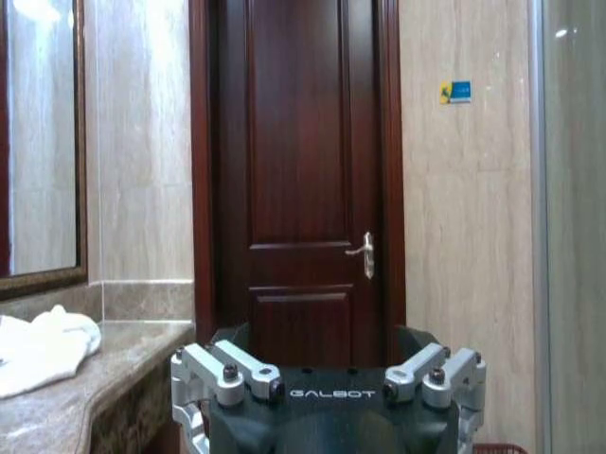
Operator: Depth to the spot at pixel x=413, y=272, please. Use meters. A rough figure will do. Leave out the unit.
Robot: 1.2
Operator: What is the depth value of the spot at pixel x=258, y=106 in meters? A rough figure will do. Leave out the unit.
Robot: 1.4
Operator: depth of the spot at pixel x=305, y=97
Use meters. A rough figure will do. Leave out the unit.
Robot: 1.4
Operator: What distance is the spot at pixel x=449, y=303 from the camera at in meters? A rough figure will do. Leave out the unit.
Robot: 1.2
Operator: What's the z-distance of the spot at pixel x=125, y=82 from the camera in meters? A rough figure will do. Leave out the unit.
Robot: 1.3
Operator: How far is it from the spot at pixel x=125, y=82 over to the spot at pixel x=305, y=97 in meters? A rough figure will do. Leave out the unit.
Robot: 0.7
